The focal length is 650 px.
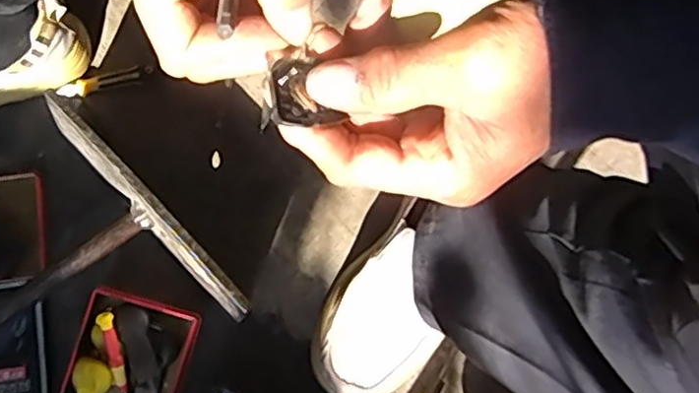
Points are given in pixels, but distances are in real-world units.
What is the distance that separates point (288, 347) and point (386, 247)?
0.425 feet

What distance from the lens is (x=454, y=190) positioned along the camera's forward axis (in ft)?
0.848

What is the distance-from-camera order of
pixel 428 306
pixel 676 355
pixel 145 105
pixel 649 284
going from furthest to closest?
pixel 145 105 > pixel 428 306 > pixel 649 284 > pixel 676 355

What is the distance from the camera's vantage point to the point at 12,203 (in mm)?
575

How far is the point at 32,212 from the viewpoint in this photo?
57.8 centimetres

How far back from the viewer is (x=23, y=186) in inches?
22.78

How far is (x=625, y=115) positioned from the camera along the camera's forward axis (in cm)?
25.3

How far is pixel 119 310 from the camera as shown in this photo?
542mm

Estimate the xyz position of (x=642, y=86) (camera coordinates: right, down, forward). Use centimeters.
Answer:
(10.1, -3.9, 24.6)

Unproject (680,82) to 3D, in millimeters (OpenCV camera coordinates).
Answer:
(113, -40, 245)

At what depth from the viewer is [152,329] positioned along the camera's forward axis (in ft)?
1.816

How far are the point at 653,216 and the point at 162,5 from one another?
11.06 inches

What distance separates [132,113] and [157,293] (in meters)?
0.174

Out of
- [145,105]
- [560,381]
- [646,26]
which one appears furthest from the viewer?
[145,105]

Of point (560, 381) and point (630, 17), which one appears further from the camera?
point (560, 381)

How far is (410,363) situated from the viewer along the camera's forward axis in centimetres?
58.0

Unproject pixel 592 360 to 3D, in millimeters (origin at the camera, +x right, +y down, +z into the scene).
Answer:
(129, 89, 385)

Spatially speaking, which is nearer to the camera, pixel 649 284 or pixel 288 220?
pixel 649 284

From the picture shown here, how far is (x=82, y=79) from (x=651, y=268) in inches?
20.00

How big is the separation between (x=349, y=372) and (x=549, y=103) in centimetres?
37.4

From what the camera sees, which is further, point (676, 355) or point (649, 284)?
point (649, 284)

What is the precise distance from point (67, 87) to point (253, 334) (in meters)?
0.300

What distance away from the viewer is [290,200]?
62.4 centimetres
